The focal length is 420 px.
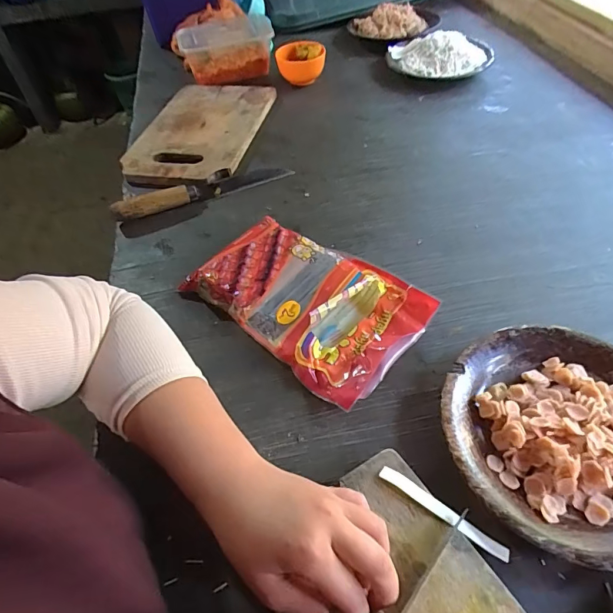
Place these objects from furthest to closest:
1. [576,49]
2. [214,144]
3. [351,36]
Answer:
[351,36] → [576,49] → [214,144]

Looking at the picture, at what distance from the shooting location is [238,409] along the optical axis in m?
0.379

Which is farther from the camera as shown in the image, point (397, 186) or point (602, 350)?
point (397, 186)

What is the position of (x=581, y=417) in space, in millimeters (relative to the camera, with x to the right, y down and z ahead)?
(214, 86, 326)

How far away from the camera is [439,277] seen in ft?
1.501

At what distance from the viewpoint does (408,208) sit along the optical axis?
20.94 inches

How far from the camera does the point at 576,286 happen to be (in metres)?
0.437

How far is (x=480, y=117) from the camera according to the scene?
663mm

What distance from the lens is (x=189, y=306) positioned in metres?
0.458

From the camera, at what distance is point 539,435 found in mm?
318

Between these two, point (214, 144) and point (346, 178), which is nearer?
point (346, 178)

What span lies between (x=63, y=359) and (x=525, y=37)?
3.317 ft

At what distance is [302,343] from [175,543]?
0.614 feet

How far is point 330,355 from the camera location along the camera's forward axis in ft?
1.289

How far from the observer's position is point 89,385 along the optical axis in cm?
33.7

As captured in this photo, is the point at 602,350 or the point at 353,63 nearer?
the point at 602,350

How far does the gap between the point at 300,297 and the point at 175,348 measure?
0.434 ft

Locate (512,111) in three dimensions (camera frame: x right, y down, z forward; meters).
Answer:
(0.331, -0.313, 0.674)

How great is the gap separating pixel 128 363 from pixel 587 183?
587 mm

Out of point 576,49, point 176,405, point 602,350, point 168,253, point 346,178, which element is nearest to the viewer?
point 176,405

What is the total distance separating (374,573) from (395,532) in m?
0.053

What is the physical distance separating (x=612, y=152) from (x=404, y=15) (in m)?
0.517

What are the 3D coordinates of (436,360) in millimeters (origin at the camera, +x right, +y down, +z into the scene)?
(122, 51, 396)
